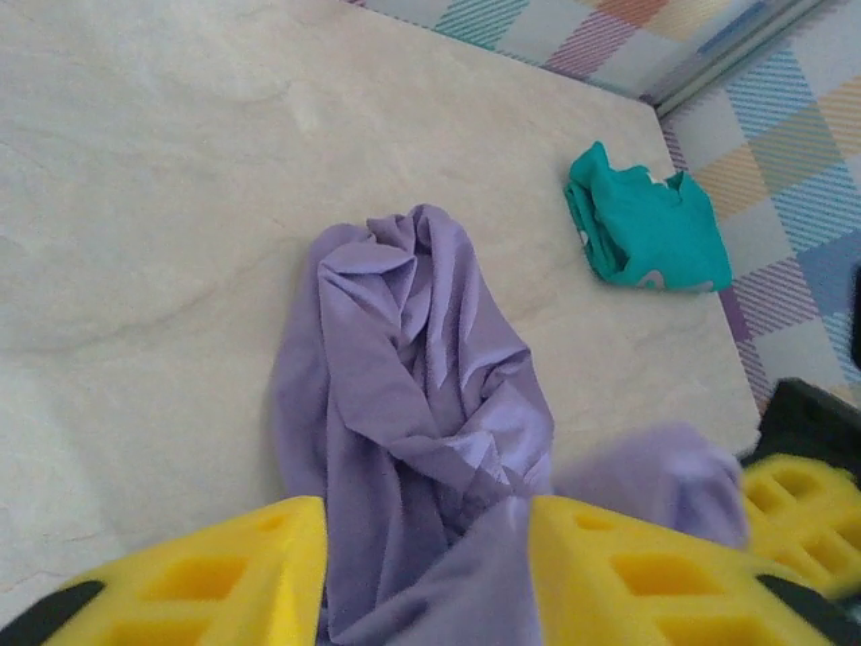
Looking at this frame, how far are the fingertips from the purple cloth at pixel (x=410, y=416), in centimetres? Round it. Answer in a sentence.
The Euclidean distance from the gripper fingertips to the purple cloth at pixel (x=410, y=416) is 25 centimetres.

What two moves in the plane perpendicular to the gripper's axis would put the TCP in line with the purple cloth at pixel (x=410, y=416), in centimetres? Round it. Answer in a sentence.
It's 1 centimetre left and 13 centimetres down in the gripper's frame.

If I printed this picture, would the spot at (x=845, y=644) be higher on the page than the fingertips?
No.

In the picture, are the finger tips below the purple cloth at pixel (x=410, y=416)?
Yes.

